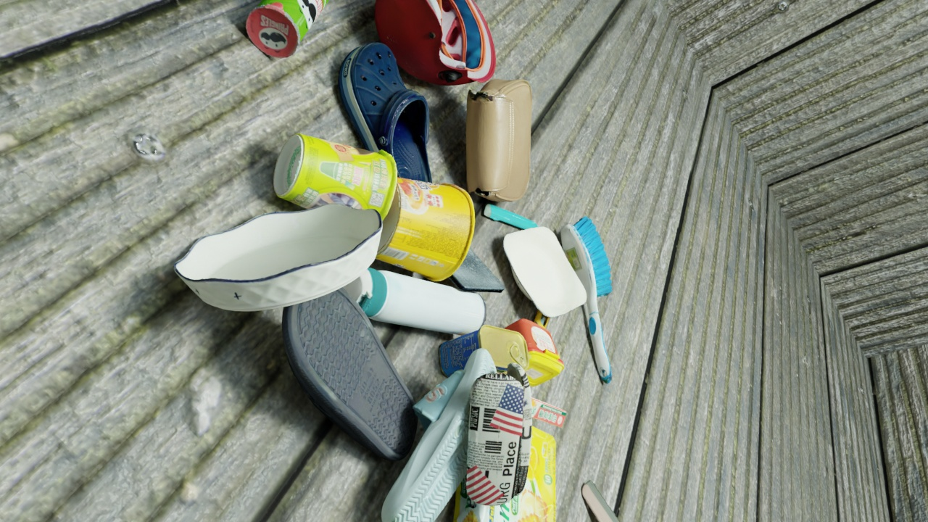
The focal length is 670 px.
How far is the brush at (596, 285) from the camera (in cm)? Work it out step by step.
Edge pixels: (567, 225), (611, 381)
Physical size parallel to the image plane: about 31.1 cm
Apparent size = sqrt((611 - 567)^2 + (381 - 225)^2) = 162 px
Distance from the camera = focal length * physical size / apparent size = 670 * 31.1 / 162 = 128.6 cm
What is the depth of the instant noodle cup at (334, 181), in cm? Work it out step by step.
Edge pixels: (275, 164), (395, 189)
Physical size parallel to the image plane: about 15.2 cm
Apparent size = sqrt((395 - 275)^2 + (189 - 164)^2) = 123 px
Distance from the camera = focal length * physical size / apparent size = 670 * 15.2 / 123 = 82.8 cm
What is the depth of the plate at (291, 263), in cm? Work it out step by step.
Edge pixels: (176, 274), (381, 222)
Physical size parallel to the image plane: about 21.6 cm
Apparent size = sqrt((381 - 176)^2 + (274 - 222)^2) = 211 px
Distance from the camera = focal length * physical size / apparent size = 670 * 21.6 / 211 = 68.6 cm
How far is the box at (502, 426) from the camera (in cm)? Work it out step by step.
Edge pixels: (509, 364), (502, 504)
Physical size parallel to the image plane: about 16.5 cm
Apparent size = sqrt((509 - 502)^2 + (504 - 364)^2) = 140 px
Distance from the camera = focal length * physical size / apparent size = 670 * 16.5 / 140 = 79.0 cm
